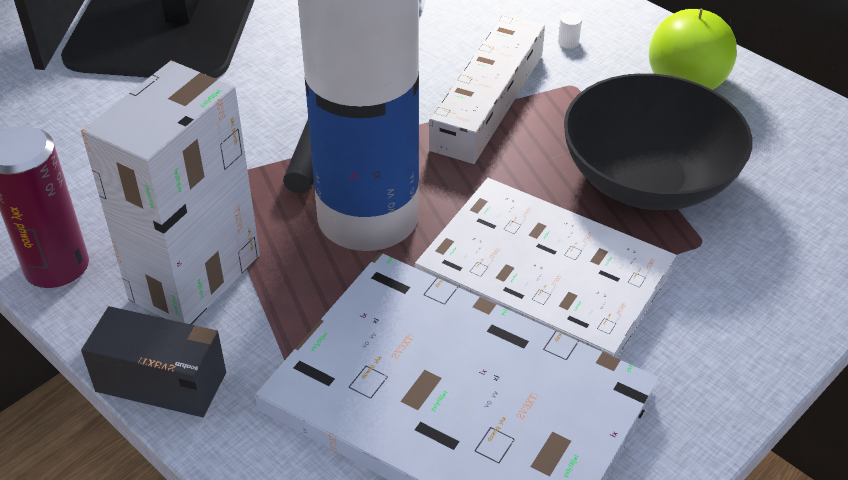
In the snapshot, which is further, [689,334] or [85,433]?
[85,433]

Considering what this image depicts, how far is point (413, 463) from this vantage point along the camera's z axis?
2.519ft

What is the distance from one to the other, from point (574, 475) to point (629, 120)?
39.2 cm

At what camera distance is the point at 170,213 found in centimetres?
79.5

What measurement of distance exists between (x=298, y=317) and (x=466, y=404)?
0.164 m

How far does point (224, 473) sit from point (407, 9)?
35.2cm

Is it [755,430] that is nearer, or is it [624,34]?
[755,430]

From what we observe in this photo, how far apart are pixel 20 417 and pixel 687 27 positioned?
3.705 feet

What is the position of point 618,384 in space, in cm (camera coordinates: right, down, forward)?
(14.3, 10.6, 81.6)

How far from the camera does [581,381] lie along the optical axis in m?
0.818

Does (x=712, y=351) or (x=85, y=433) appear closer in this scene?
(x=712, y=351)

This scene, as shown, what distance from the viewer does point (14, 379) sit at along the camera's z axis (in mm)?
1630

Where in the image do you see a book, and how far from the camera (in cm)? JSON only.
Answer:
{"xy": [549, 265], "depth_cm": 90.2}

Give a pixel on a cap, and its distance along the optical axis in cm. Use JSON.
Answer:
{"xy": [569, 30], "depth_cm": 112.3}

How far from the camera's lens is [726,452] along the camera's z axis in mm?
799

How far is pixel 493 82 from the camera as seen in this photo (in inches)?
40.74

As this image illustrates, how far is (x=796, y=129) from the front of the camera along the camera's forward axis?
105.1 centimetres

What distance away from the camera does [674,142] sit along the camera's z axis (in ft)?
3.357

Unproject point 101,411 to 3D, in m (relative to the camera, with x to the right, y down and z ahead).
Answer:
(-0.246, 0.131, 0.848)
